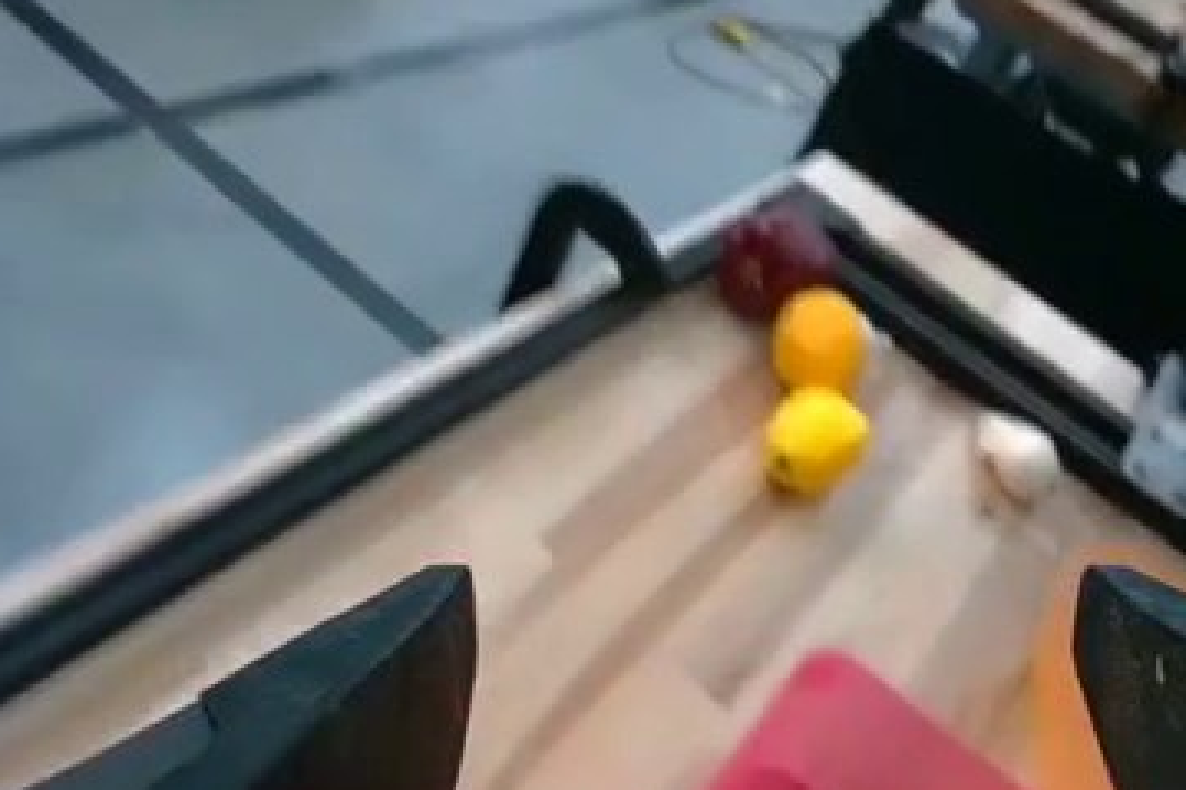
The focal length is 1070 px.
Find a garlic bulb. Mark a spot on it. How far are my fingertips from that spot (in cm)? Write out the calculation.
Where the fingertips would meet: at (790, 622), depth ≈ 11.0 cm
Garlic bulb: at (1015, 454), depth ≈ 64.8 cm
Ahead = object depth − fingertip depth = 64.8 − 11.0 = 53.8 cm
Right of the fingertips ≈ 18.7 cm
Down from the fingertips ≈ -0.7 cm
Total distance = √(ahead² + right² + down²) = √(53.8² + 18.7² + (-0.7)²) = 57.0 cm
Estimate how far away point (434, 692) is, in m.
0.094
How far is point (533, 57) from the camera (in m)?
2.788
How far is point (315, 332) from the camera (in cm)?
181.0
